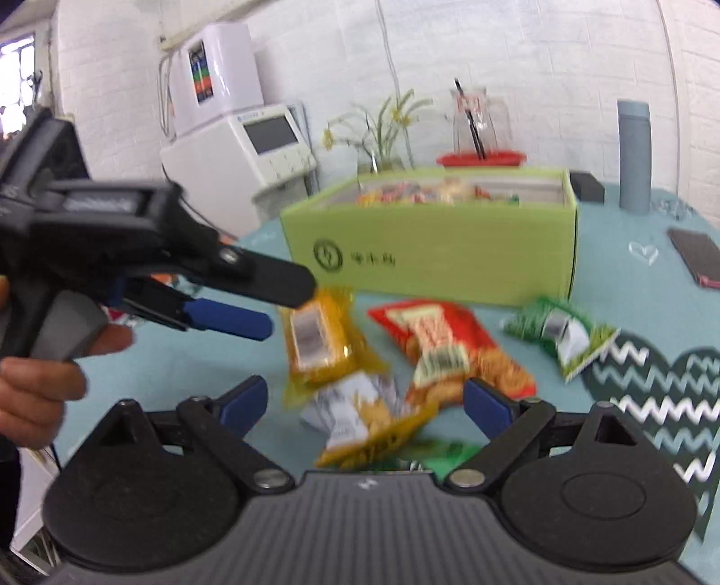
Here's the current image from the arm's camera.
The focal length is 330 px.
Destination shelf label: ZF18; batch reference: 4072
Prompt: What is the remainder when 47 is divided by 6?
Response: The remainder is 5.

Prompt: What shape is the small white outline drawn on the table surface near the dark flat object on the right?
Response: The small white outline is in the shape of a heart.

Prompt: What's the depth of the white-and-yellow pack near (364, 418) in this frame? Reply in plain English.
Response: Seen from the camera, the white-and-yellow pack near (364, 418) lies at a depth of 16.0 cm.

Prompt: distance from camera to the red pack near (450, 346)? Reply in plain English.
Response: The red pack near (450, 346) sits 18.9 cm from the camera.

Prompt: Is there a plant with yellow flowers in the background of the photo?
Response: Yes, there is.

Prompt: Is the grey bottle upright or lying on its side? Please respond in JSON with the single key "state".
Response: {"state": "upright"}

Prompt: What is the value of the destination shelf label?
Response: The destination shelf label is ZF18.

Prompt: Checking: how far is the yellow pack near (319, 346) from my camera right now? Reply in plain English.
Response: Measured from the camera, the yellow pack near (319, 346) is 21.4 cm away.

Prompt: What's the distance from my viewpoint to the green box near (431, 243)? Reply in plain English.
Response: The green box near (431, 243) lies at roughly 26.9 cm from the camera.

